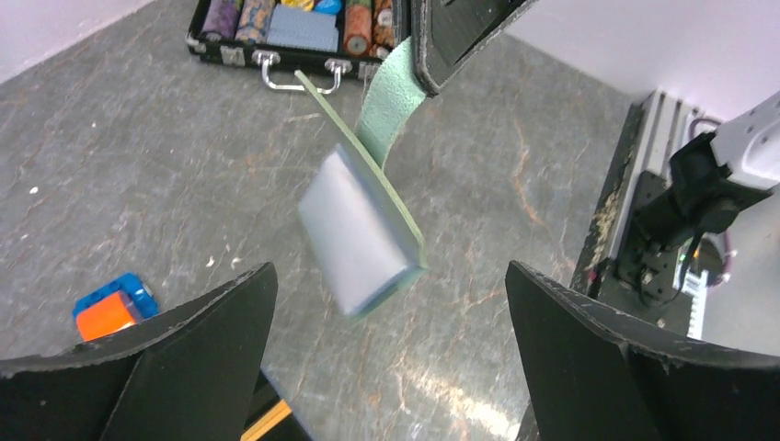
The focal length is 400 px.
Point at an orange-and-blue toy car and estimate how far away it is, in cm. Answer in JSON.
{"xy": [120, 305], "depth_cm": 30.6}
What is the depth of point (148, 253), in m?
0.404
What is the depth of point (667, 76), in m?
0.667
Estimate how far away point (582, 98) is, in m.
0.645
